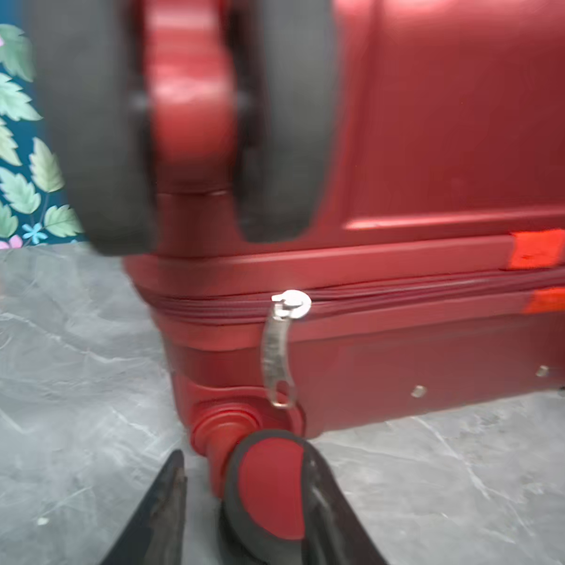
If the robot exchanged the positions of the caster wheel at (270, 488) and the luggage at (496, 123), would the caster wheel at (270, 488) appear on the right or left of the luggage at (496, 123)?
right
If the luggage at (496, 123) were nudged slightly rightward in the image, would it get farther sideways from the caster wheel at (270, 488)?
yes
